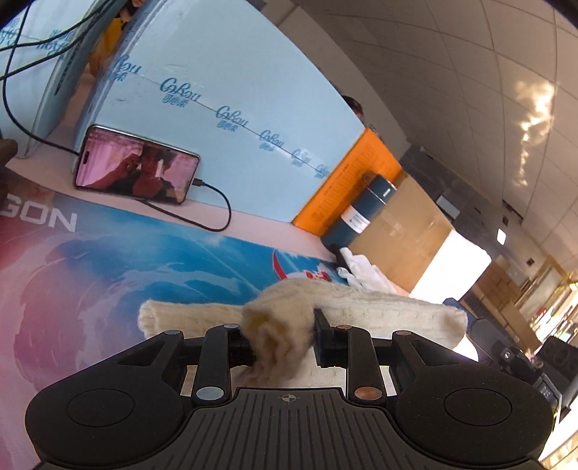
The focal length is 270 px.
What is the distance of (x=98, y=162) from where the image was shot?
0.760 feet

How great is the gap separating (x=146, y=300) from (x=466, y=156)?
5083mm

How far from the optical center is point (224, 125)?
0.326 meters

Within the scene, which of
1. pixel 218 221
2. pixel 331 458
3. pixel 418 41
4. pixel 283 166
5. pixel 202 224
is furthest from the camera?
pixel 418 41

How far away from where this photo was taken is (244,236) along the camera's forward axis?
16.27 inches

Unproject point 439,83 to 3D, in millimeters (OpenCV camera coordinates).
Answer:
(1875, -2067, 2516)

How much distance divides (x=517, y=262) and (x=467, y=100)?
12.091ft

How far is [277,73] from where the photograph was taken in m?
0.311

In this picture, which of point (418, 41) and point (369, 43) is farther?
point (369, 43)

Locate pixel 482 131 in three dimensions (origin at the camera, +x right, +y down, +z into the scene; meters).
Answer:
(2.552, -1.562, 2.652)

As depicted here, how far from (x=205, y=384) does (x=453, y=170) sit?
6.379 metres

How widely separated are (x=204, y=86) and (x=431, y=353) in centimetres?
33.2

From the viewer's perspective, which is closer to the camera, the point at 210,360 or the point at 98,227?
the point at 210,360

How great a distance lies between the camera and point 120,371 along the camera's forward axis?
0.199 feet

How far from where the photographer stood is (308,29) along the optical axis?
3171 mm

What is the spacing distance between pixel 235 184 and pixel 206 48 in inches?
8.86

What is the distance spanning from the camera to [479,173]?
12.783 ft

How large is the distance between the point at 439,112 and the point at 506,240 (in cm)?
309.8

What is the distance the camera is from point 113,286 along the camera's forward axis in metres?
0.183

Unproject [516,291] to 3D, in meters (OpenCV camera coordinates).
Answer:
(4.010, 0.750, 3.464)

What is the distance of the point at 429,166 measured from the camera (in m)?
5.359

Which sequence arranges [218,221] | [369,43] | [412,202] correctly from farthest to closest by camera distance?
[369,43] > [412,202] > [218,221]

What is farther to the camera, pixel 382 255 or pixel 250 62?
pixel 382 255
